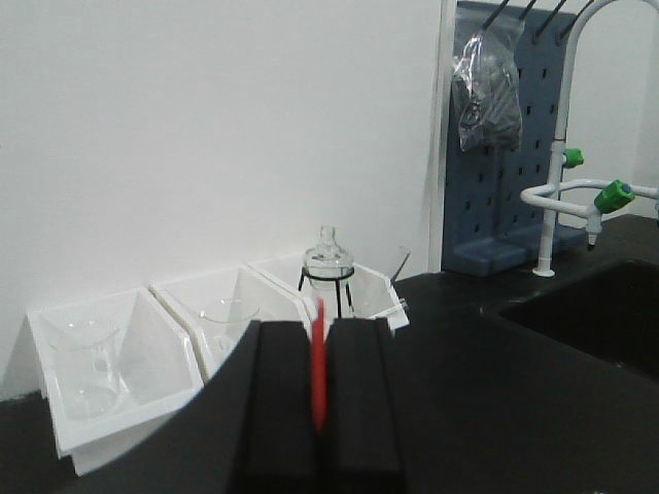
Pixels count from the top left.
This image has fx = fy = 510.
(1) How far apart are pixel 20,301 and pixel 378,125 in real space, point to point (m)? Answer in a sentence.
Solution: The 3D distance between pixel 20,301 and pixel 378,125 comes to 0.637 m.
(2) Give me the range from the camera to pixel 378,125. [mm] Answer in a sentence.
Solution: The distance from the camera to pixel 378,125 is 942 mm.
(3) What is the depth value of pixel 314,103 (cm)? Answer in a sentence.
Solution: From the viewpoint of this photo, pixel 314,103 is 85.2 cm away.
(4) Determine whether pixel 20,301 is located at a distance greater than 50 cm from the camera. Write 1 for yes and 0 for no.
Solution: 1
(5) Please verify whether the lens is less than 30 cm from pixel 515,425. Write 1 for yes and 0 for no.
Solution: 0
